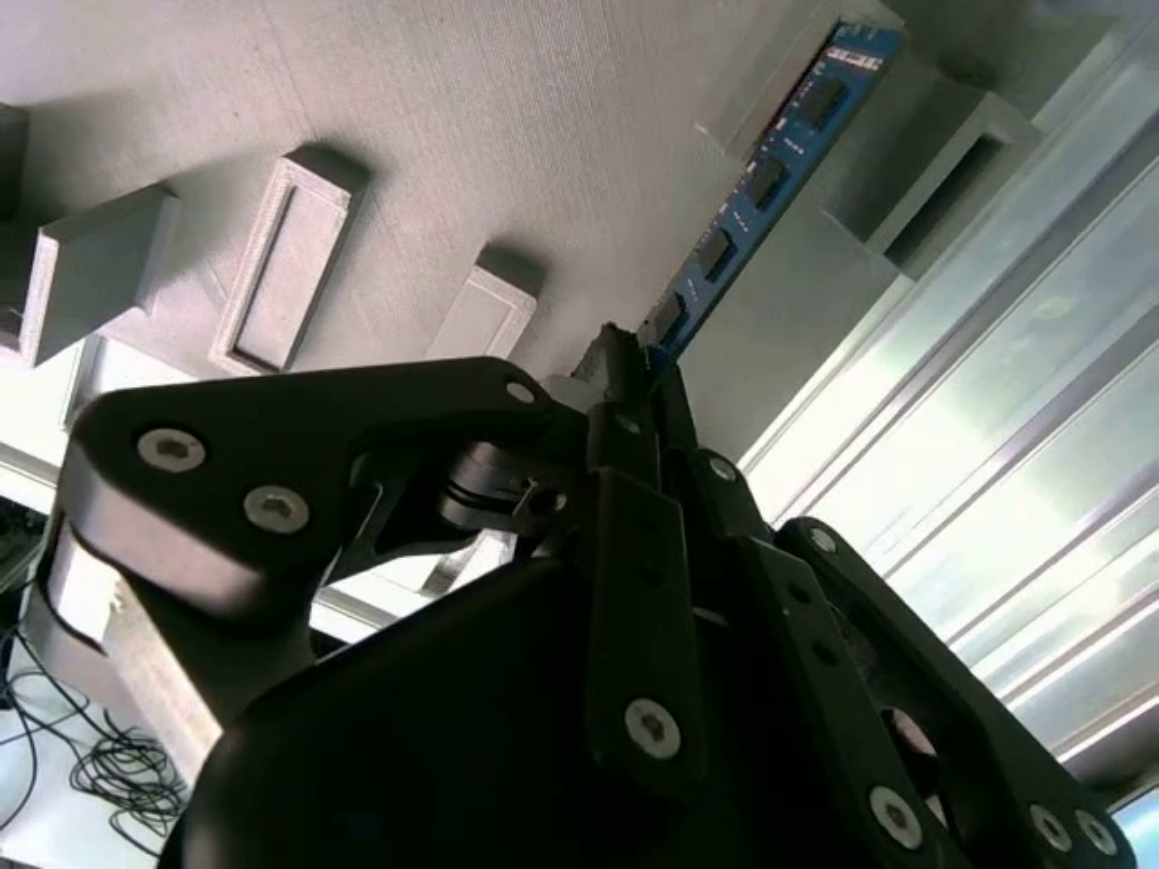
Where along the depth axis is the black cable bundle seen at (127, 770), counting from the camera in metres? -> 1.549
